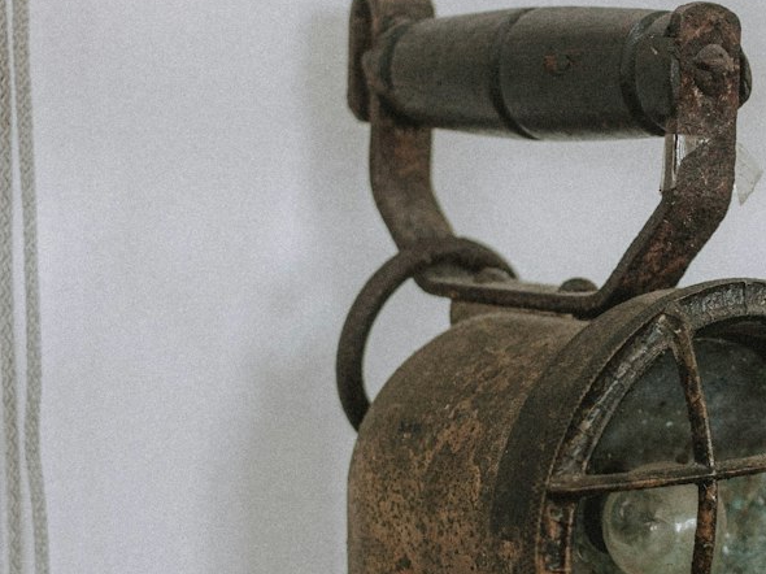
At what distance from the camera does the point at [412, 465] appear?

Around 69.4 centimetres.

What is the depth value of the light bulb inside lantern at [654, 533]?

68.1 centimetres or so.

camera distance: the point at [191, 301] less than the round glass lens at [666, 521]?

no

distance camera the point at [765, 356]

It's about 70.0 centimetres away.

What distance is the point at [622, 109] from the camera at?

68.2 centimetres or so.

Compute the depth of the wire cage over lens at [709, 465] in camera coordinates.

The depth is 64.2 centimetres.

If you measured straight from the wire cage over lens at [709, 465] to the light bulb inside lantern at [654, 533] with a ruler, what would you get?

It comes to 4.4 centimetres.

Please report the distance between the lens and the metal handle grip.

It's 70.2 centimetres away.

